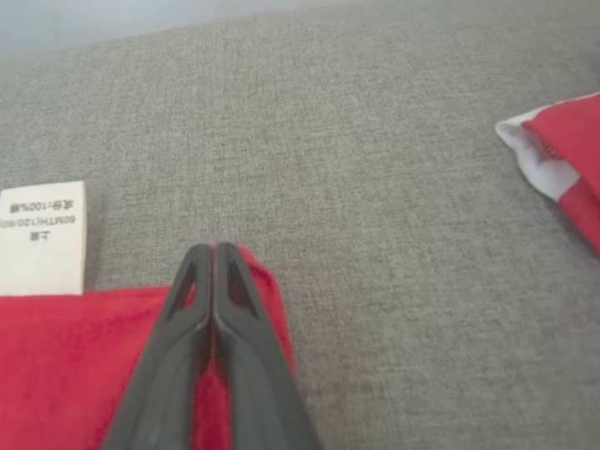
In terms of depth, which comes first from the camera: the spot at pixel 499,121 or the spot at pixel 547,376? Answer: The spot at pixel 547,376
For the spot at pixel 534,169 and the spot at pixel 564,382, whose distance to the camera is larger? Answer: The spot at pixel 534,169
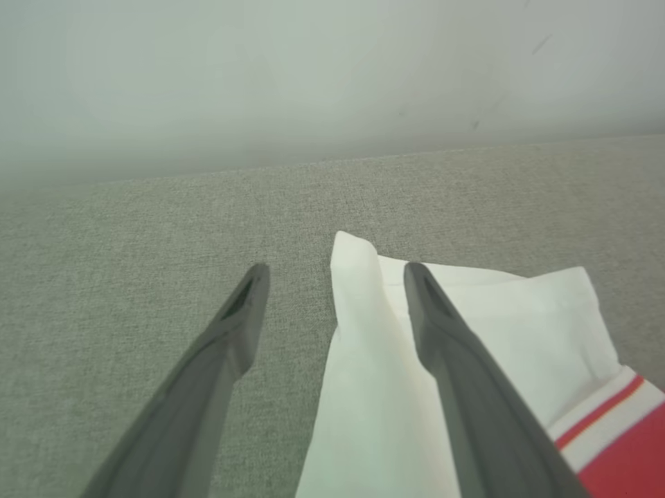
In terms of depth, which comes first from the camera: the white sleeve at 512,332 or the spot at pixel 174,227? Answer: The white sleeve at 512,332
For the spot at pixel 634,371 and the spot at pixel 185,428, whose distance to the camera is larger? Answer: The spot at pixel 634,371
